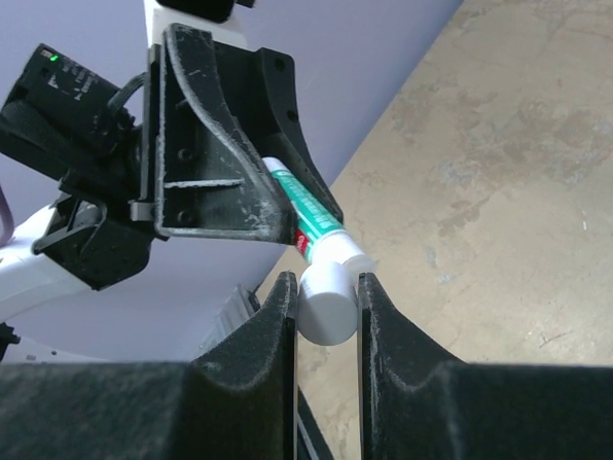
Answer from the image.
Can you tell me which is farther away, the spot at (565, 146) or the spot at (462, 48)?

the spot at (462, 48)

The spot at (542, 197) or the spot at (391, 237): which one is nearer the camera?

the spot at (542, 197)

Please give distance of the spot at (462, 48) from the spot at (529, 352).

47.6 centimeters

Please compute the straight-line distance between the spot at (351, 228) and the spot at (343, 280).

55.6 centimeters

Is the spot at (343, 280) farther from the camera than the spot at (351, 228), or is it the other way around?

the spot at (351, 228)

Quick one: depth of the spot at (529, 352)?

40.3 centimeters

